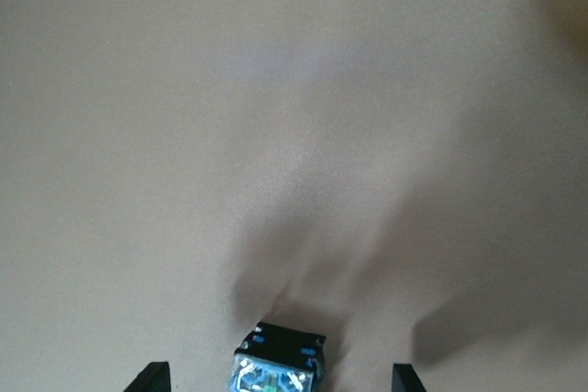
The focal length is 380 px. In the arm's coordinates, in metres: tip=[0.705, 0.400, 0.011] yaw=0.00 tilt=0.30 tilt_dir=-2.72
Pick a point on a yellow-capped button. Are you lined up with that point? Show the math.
Yellow-capped button: at (278, 384)
Going straight down, the gripper lands at: (285, 371)
Offset right in the image ≈ 0.004 m
Offset up in the image ≈ 0.009 m, ignoring height (the point only appears below the landing spot because of the viewpoint)
Image right, in the arm's axes = (cos(yaw), sin(yaw)) = (cos(0.00), sin(0.00)) = (1.000, 0.000)
Image up, in the arm's axes = (-sin(yaw), cos(yaw)) = (0.000, 1.000)
Move = offset right * image right + offset up * image up = 0.004 * (1.000, 0.000) + 0.009 * (0.000, 1.000) = (0.004, 0.009) m
Goal = tip + move = (0.705, 0.400) + (0.004, 0.009) = (0.709, 0.409) m
Length of the move = sqrt(0.004^2 + 0.009^2) = 0.010 m
Lined up (within 0.02 m)? 0.010 < 0.02, so yes
